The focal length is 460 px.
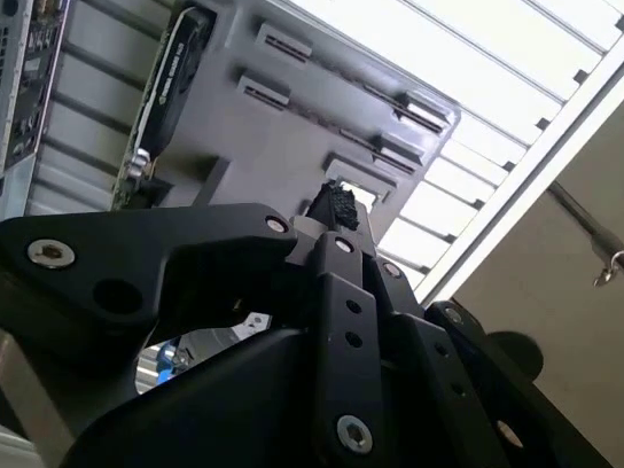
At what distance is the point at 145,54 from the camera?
1.071ft

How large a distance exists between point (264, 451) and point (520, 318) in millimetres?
1664

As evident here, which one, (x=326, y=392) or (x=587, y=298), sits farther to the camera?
(x=587, y=298)

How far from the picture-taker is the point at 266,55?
31.6 cm

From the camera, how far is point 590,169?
1.233 meters

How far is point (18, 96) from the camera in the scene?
0.293 metres

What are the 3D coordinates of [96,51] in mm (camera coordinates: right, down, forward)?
(-154, -131, 326)

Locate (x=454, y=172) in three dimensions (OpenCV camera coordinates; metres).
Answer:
(0.117, -0.050, 0.367)

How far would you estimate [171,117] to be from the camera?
0.941 ft

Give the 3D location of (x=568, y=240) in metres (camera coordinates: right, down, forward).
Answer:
(0.791, 0.019, 1.369)

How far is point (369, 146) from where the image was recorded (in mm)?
347

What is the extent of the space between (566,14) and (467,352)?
0.300 m

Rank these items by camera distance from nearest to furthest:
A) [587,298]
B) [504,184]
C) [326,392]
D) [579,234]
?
[326,392]
[504,184]
[579,234]
[587,298]

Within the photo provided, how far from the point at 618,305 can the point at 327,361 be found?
69.79 inches

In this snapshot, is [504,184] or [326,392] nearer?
[326,392]

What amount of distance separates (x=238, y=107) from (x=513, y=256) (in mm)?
1283

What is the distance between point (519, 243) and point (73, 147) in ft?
4.322

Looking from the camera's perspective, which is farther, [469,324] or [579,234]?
[579,234]

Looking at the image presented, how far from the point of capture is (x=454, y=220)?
0.391 m

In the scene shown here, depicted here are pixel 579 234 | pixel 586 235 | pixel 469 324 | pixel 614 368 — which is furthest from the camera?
pixel 614 368

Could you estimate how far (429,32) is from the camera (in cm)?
31.2

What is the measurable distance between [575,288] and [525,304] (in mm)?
163

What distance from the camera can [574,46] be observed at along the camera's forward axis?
31.4cm
